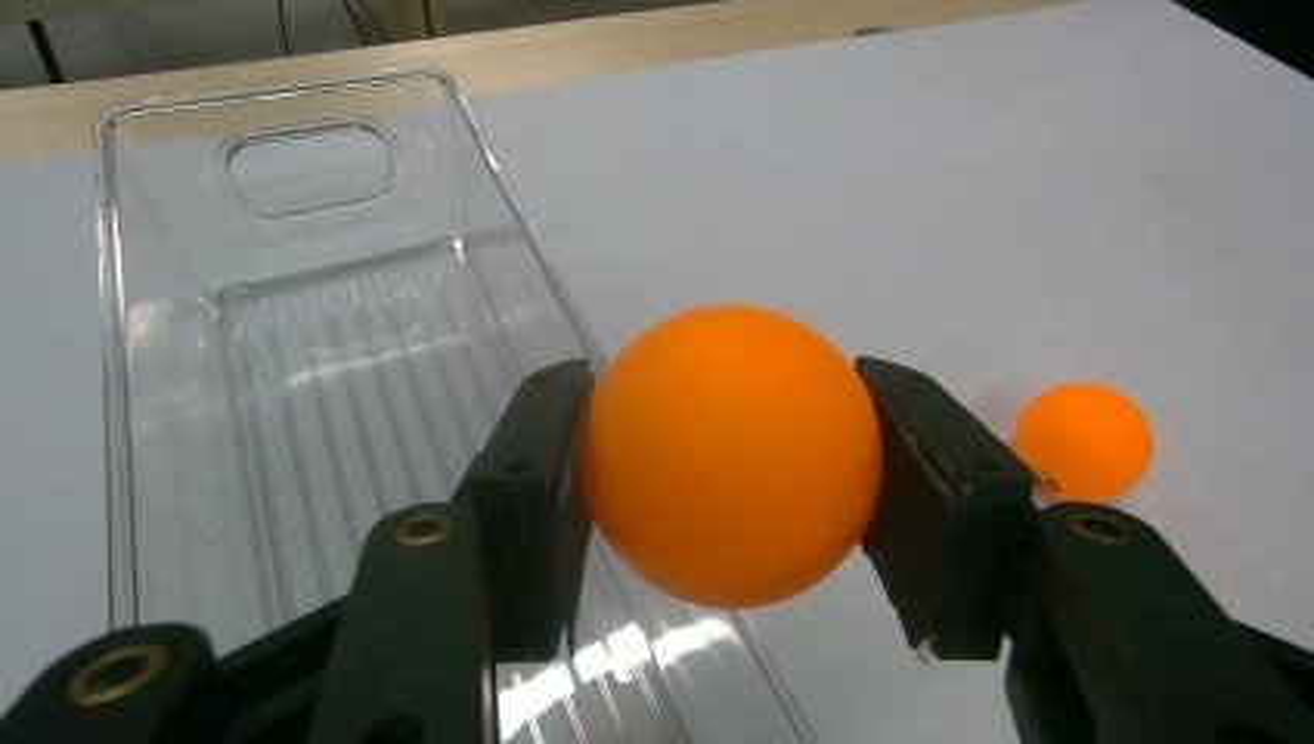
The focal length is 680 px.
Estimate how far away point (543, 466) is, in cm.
6.7
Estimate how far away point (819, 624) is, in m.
0.200
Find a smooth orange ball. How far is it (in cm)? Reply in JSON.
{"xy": [732, 441], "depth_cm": 7.0}
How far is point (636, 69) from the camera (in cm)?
41.3
